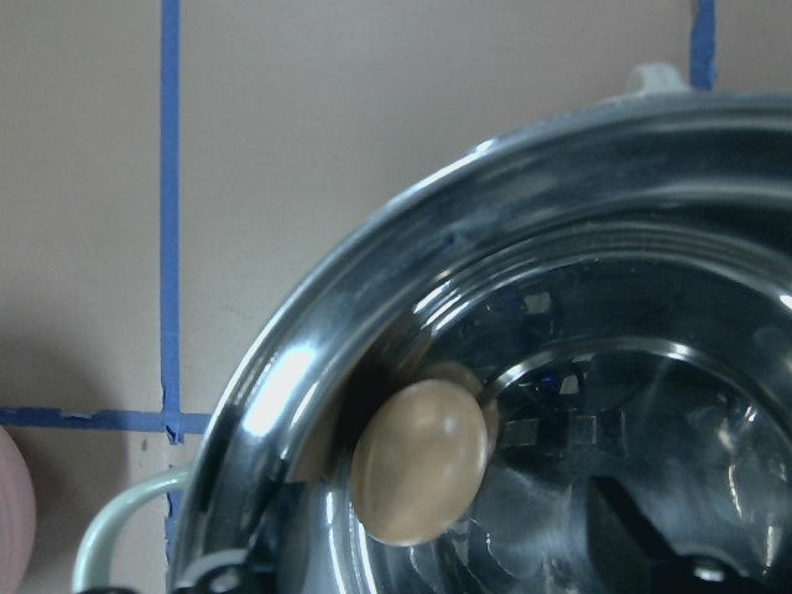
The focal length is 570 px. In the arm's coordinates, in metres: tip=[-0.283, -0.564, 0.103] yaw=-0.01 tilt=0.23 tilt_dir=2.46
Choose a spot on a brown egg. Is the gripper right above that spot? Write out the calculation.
Brown egg: pixel (418, 460)
Where the gripper would land: (453, 474)
Offset right in the picture: about -0.011 m
Offset up in the picture: about 0.005 m
Picture right, in the arm's axes = (cos(yaw), sin(yaw)) = (cos(-0.01), sin(-0.01)) = (1.000, -0.010)
Picture up, in the arm's axes = (-sin(yaw), cos(yaw)) = (0.010, 1.000)
Move = offset right * picture right + offset up * picture up = -0.011 * (1.000, -0.010) + 0.005 * (0.010, 1.000) = (-0.011, 0.005) m
New position = tip + move = (-0.283, -0.564) + (-0.011, 0.005) = (-0.294, -0.559) m
Distance to move = sqrt((-0.011)^2 + 0.005^2) = 0.012 m
Lined up (within 0.02 m)? 0.012 < 0.02, so yes
